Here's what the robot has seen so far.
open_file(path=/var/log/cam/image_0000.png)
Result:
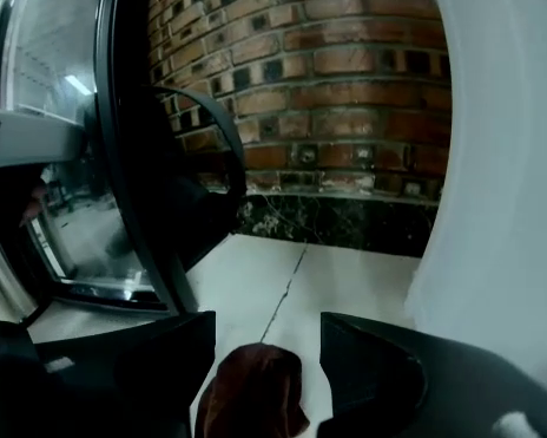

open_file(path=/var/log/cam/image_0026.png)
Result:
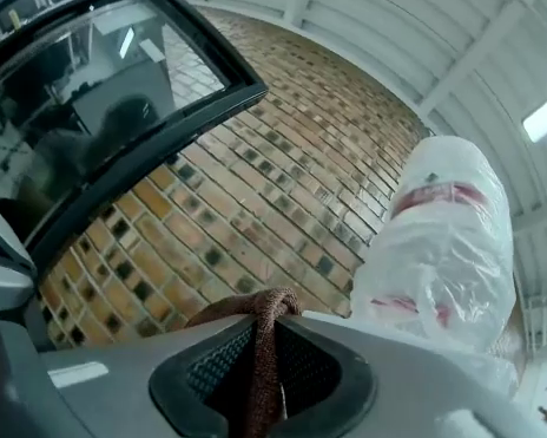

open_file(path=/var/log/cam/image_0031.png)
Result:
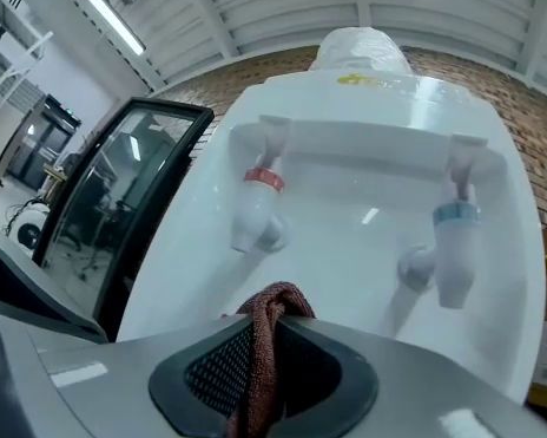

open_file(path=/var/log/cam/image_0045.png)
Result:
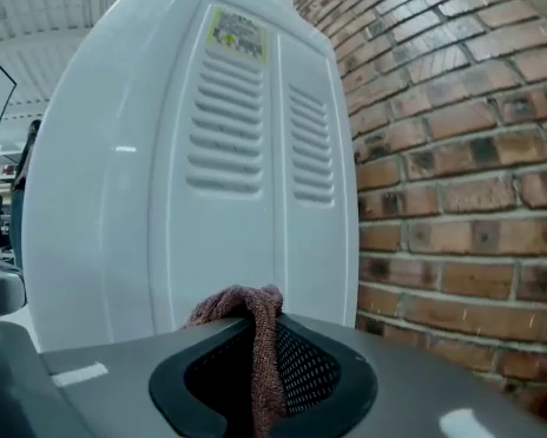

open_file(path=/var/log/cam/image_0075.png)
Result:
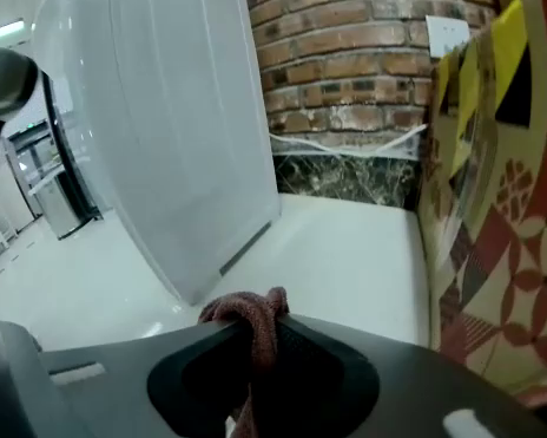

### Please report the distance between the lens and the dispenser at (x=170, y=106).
17.5 cm

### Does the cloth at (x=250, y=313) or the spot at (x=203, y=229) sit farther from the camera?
the spot at (x=203, y=229)

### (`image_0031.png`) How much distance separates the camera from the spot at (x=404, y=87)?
12.3 cm

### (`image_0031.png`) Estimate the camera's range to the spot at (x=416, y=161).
11.6 cm

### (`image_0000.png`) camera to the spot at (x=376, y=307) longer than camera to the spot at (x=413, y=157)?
no

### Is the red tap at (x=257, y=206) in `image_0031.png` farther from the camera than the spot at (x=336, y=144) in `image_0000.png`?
no

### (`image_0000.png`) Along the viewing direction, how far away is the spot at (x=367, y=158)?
31.2 cm

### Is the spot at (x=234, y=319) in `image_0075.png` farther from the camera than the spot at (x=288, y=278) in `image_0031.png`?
no

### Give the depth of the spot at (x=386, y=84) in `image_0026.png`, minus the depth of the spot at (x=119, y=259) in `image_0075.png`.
73.3 cm

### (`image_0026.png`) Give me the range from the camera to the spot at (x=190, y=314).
36.1 cm

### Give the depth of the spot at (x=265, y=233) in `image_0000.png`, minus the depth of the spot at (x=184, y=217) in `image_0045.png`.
35.8 cm

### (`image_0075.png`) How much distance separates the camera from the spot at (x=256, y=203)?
34.1 cm

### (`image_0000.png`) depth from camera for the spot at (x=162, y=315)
21.3 cm

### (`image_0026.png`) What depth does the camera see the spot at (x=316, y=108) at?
71.9 cm

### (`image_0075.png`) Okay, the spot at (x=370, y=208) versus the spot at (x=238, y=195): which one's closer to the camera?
the spot at (x=238, y=195)

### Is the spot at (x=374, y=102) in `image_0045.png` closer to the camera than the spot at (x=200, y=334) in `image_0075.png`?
no

